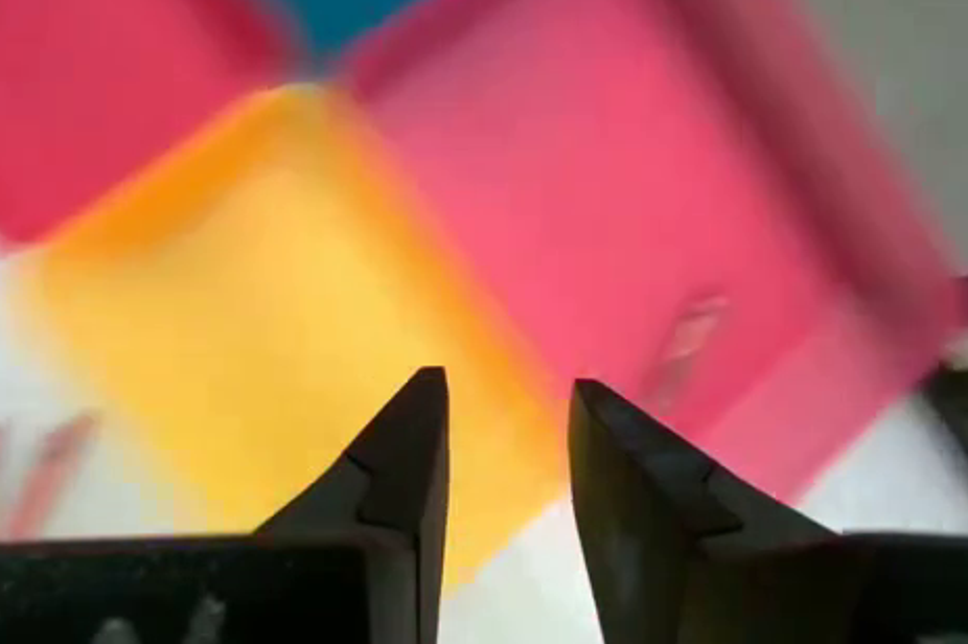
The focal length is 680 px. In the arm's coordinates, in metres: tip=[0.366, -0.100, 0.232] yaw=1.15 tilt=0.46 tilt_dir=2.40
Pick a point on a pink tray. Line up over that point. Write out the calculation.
Pink tray: at (638, 153)
Going straight down, the gripper lands at: (403, 367)
Gap right in the image ≈ 0.116 m
Gap up in the image ≈ 0.106 m
Image right, in the arm's axes = (cos(yaw), sin(yaw)) = (cos(1.15), sin(1.15)) = (0.408, 0.913)
Image up, in the arm's axes = (-sin(yaw), cos(yaw)) = (-0.913, 0.408)
Move = gap right · image right + gap up · image up = 0.116 · (0.408, 0.913) + 0.106 · (-0.913, 0.408) = (-0.049, 0.149) m
Goal = tip + move = (0.366, -0.100) + (-0.049, 0.149) = (0.317, 0.049) m
Distance to move = √((-0.049)² + 0.149²) = 0.157 m
Lined up before the move (within 0.02 m)? 0.157 ≥ 0.02, so no
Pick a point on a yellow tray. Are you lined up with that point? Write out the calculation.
Yellow tray: at (247, 293)
Going straight down, the gripper lands at: (403, 367)
Gap right in the image ≈ -0.070 m
Gap up in the image ≈ 0.032 m
Image right, in the arm's axes = (cos(yaw), sin(yaw)) = (cos(1.15), sin(1.15)) = (0.408, 0.913)
Image up, in the arm's axes = (-sin(yaw), cos(yaw)) = (-0.913, 0.408)
Move = gap right · image right + gap up · image up = -0.070 · (0.408, 0.913) + 0.032 · (-0.913, 0.408) = (-0.058, -0.051) m
Goal = tip + move = (0.366, -0.100) + (-0.058, -0.051) = (0.308, -0.151) m
Distance to move = √((-0.058)² + (-0.051)²) = 0.077 m
Lined up (within 0.02 m)? 0.077 ≥ 0.02, so no
